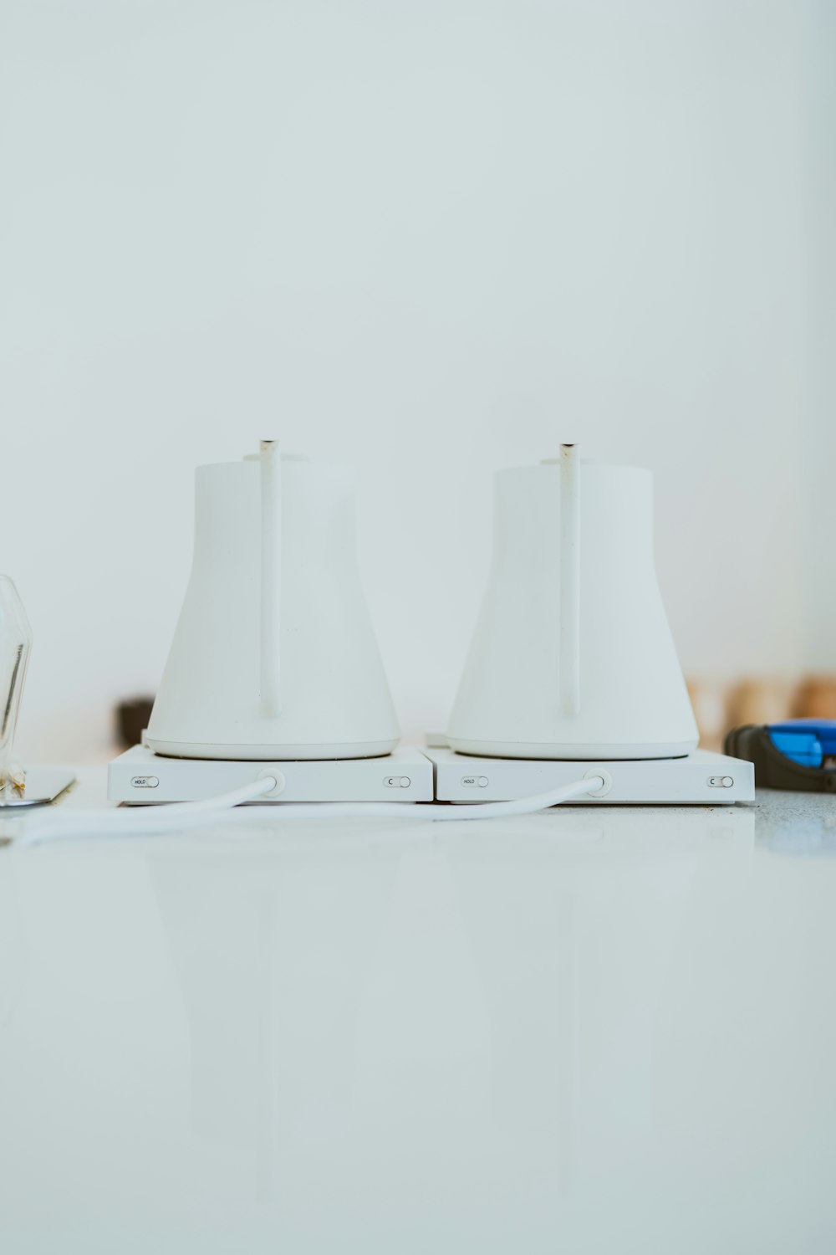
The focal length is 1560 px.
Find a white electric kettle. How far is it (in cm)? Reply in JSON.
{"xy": [573, 625], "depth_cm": 83.9}
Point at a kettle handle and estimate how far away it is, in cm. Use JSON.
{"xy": [271, 576], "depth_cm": 82.8}
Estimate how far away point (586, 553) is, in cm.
87.2
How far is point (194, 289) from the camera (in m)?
1.146
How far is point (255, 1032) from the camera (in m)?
0.518
